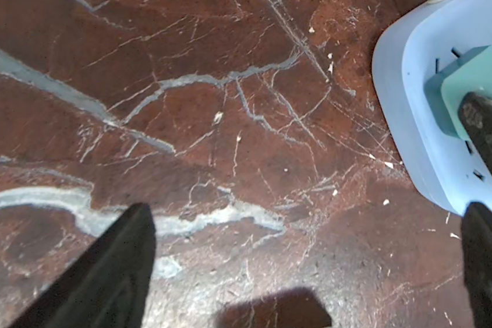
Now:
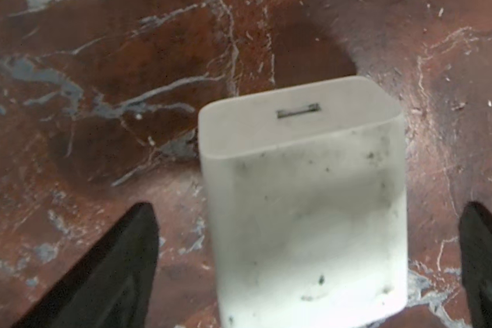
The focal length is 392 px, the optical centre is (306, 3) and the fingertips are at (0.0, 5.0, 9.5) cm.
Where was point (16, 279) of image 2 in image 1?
out of view
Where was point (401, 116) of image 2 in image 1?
out of view
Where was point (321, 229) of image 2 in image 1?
out of view
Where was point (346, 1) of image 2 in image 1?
[327, 268]
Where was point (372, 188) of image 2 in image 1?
out of view
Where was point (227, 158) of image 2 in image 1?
out of view
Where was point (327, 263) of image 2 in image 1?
out of view
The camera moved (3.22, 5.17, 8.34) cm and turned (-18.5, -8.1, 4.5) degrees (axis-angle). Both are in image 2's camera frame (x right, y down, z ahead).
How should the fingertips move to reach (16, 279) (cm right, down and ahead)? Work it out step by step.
In image 1: out of view, so can't triangulate
Depth by eye ~ 11.1 cm
Right of the camera ~ -8.2 cm
Down from the camera ~ 7.3 cm
From the fingertips = (right, down, depth) - fingertips = (-8.2, 7.3, 11.1) - (0.0, 5.0, 9.5) = (-8.2, 2.3, 1.6) cm
Between the fingers? no
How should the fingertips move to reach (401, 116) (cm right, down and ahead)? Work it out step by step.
In image 1: out of view, so can't triangulate
Depth by eye ~ 10.4 cm
Right of the camera ~ 2.5 cm
Down from the camera ~ 2.8 cm
From the fingertips = (right, down, depth) - fingertips = (2.5, 2.8, 10.4) - (0.0, 5.0, 9.5) = (2.5, -2.2, 0.9) cm
Between the fingers? no
